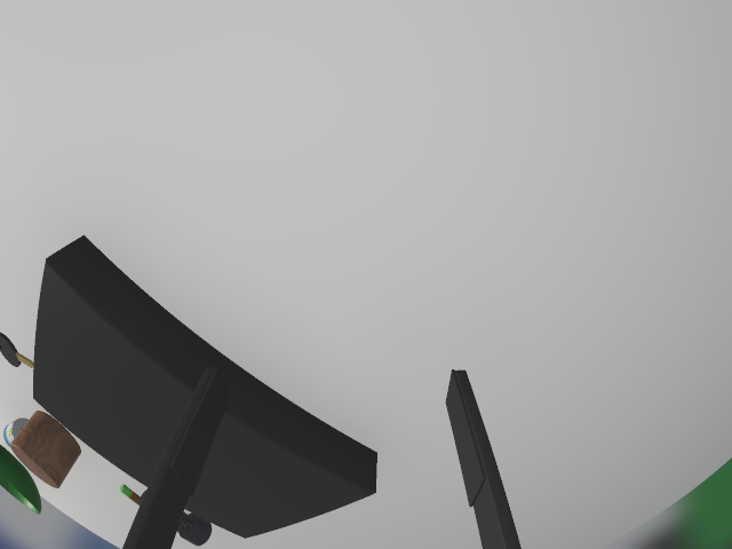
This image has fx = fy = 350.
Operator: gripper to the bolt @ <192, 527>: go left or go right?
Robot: Left.
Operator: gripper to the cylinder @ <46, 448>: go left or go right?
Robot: Left.
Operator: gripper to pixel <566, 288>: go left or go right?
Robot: Right.
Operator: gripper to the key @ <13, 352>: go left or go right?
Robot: Left.
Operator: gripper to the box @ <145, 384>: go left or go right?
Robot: Left.
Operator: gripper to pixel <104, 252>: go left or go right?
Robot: Left.
